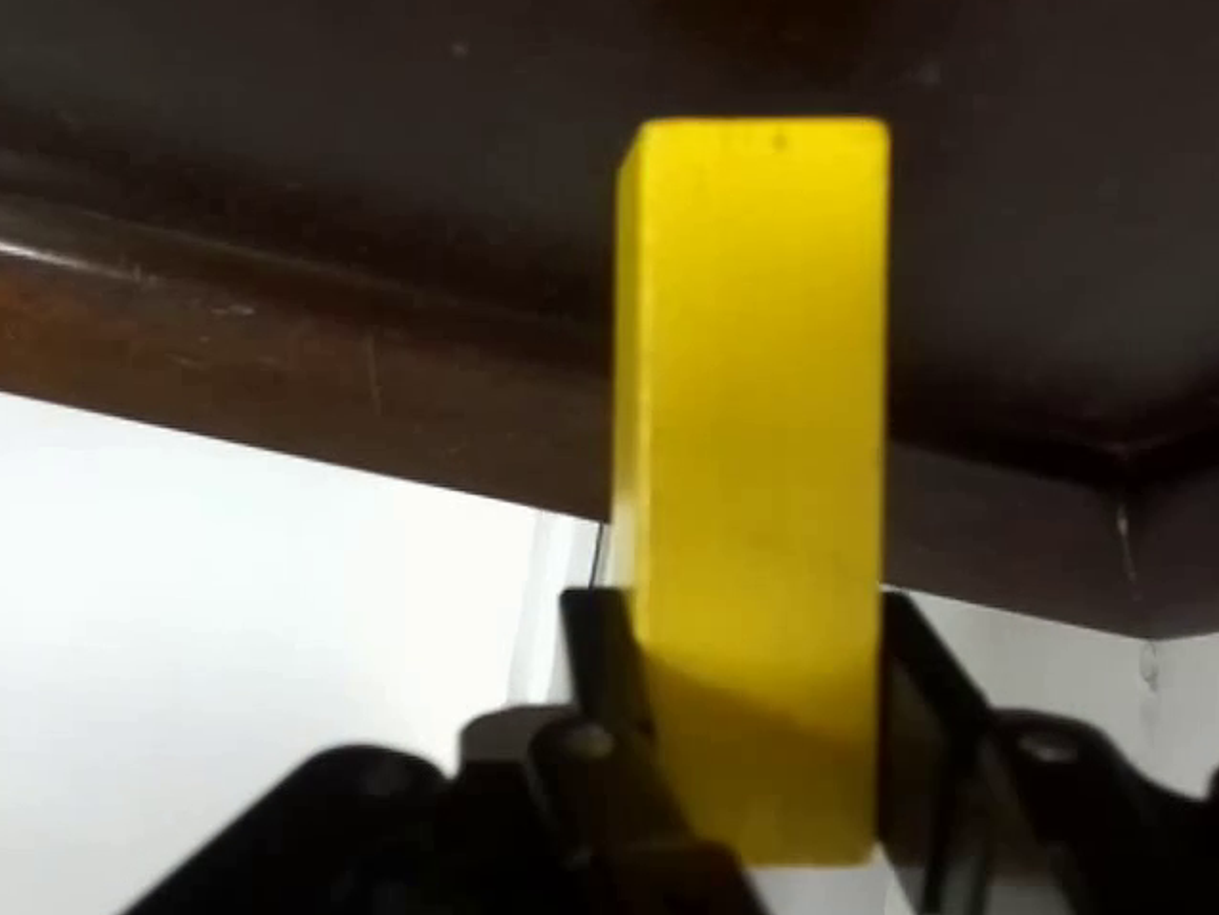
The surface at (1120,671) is 2.1 cm above the tabletop.
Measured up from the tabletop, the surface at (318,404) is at 2.2 cm.
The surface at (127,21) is 0.0 cm above the tabletop.
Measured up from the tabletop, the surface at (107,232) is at 0.0 cm.
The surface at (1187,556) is 1.9 cm above the tabletop.
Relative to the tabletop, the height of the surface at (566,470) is 2.3 cm.
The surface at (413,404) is 1.9 cm above the tabletop.
